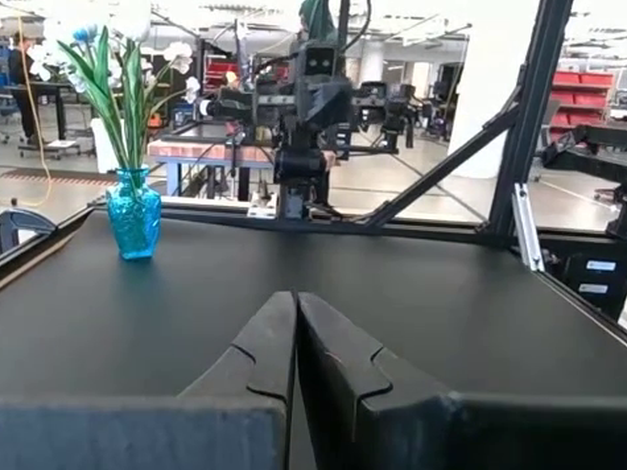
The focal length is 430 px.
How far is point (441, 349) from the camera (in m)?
0.43
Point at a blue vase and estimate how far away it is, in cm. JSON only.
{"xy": [133, 201], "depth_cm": 58.3}
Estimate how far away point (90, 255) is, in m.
0.62
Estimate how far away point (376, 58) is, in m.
4.35
